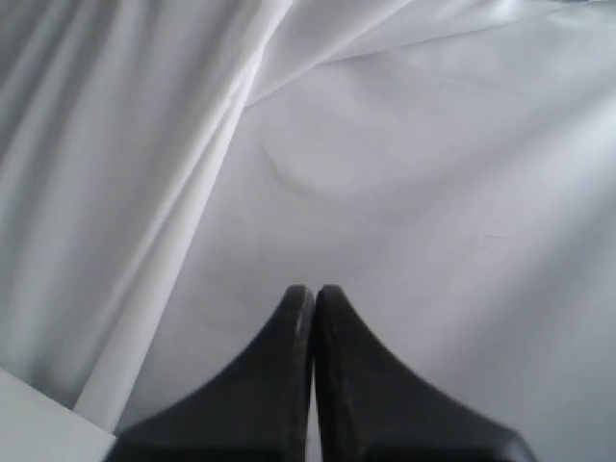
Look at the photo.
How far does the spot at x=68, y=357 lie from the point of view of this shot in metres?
About 0.883 meters
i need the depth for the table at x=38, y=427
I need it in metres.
About 0.753 meters
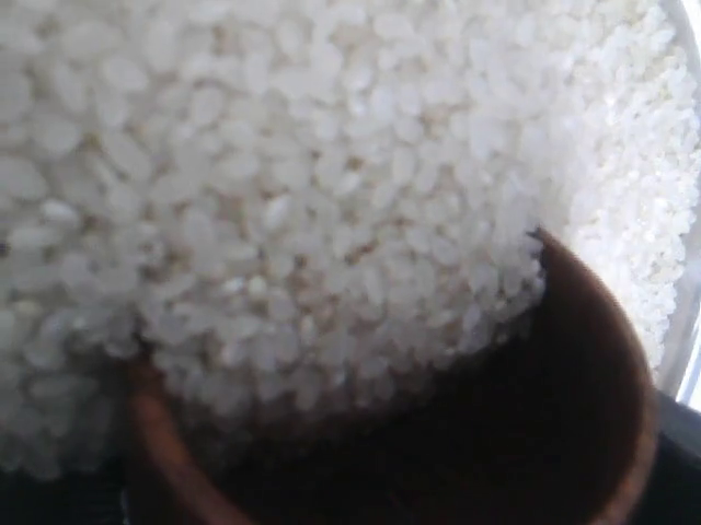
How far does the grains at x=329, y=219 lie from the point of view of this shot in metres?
About 0.075 meters
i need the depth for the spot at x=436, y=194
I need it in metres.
About 0.083 meters
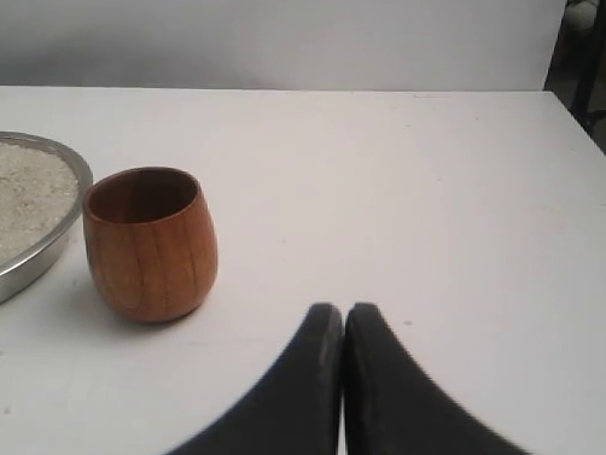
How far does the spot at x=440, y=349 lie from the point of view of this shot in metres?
About 0.360 meters
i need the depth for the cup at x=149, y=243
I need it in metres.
About 0.330 meters
